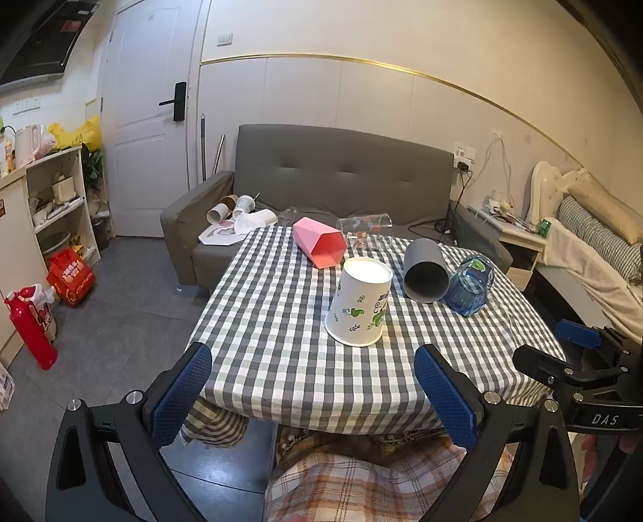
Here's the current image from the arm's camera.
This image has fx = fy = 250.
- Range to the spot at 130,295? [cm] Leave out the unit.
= 102.4
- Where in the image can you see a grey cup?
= 424,269
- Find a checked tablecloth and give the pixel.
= 281,329
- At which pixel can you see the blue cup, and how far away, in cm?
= 470,286, 30.2 centimeters
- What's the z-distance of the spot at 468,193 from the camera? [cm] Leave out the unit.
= 124.4
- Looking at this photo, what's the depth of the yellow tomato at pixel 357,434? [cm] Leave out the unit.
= yellow tomato not visible
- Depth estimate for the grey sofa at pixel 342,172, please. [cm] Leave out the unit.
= 114.2
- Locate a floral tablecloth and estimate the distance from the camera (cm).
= no floral tablecloth in this image
